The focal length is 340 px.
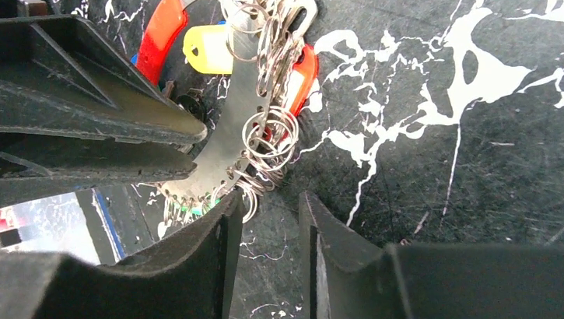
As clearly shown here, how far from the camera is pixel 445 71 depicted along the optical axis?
10.7 cm

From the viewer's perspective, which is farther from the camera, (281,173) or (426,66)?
(281,173)

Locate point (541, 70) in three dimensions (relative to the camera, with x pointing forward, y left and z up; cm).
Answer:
(9.1, -7.2, 2.5)

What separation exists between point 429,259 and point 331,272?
3.0cm

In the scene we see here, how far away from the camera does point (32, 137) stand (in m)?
0.141

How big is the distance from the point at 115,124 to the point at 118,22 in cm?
15.0

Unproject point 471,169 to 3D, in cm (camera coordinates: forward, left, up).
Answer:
(10.7, -6.1, -0.3)

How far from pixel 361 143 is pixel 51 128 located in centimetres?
11.6

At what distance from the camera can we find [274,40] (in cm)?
13.6

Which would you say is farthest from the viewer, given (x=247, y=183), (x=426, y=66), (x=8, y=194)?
(x=247, y=183)

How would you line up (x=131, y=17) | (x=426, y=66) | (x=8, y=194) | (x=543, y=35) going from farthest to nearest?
(x=131, y=17) → (x=8, y=194) → (x=426, y=66) → (x=543, y=35)

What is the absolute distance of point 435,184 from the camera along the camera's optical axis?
11.5 cm

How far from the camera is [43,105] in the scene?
0.389 ft

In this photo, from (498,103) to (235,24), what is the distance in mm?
104

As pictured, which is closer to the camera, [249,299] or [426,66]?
[426,66]

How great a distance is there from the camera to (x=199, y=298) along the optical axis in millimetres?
77

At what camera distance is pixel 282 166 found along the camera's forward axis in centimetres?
15.8

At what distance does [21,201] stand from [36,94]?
0.160 ft

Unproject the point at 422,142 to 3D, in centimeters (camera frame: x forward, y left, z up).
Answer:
(11.6, -4.9, 0.6)

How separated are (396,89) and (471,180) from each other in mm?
39

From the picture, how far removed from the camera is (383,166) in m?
0.127

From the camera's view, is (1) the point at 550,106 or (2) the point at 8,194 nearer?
(1) the point at 550,106

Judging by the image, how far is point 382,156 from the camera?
0.126 metres
